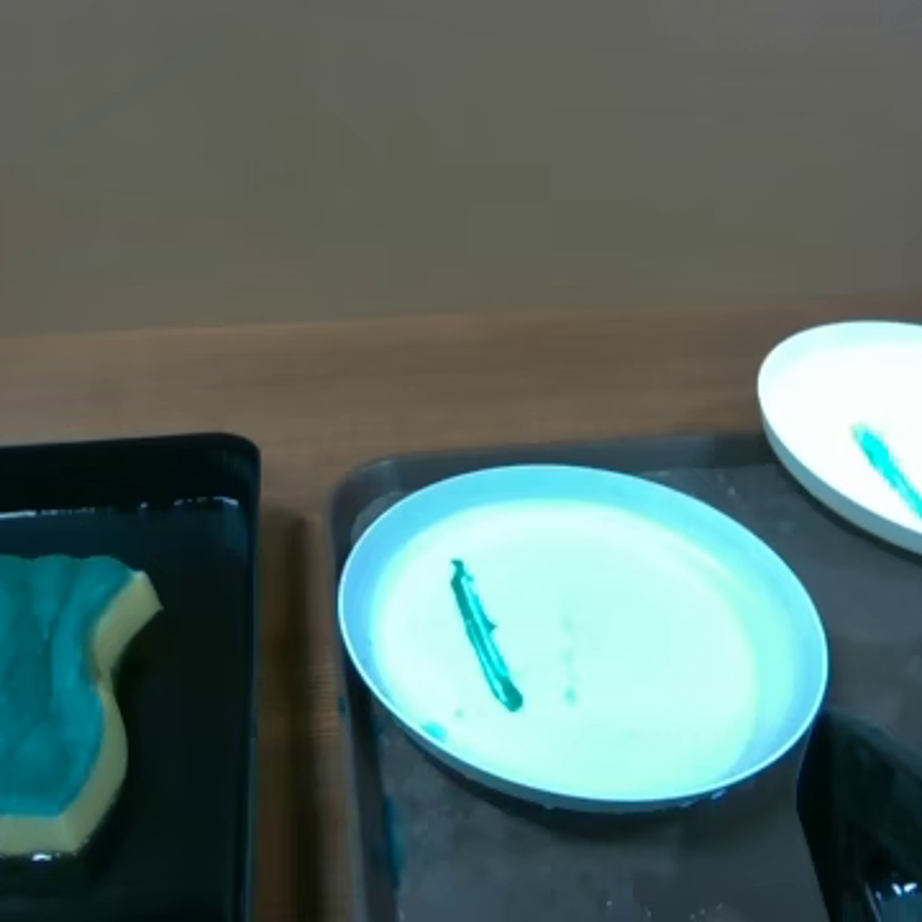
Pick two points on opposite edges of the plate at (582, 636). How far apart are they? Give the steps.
Actual span: about 17.9 cm
Edges: (344, 638), (823, 638)
Span in pixels = 823 - 344 = 479 px
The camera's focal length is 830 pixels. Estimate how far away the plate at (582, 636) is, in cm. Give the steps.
Distance = focal length * actual span / span in pixels = 830 * 17.9 / 479 = 31.0 cm
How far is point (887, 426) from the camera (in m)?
0.447
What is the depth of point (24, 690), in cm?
28.0
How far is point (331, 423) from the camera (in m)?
0.490
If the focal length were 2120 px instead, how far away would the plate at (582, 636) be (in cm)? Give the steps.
Distance = focal length * actual span / span in pixels = 2120 * 17.9 / 479 = 79.2 cm
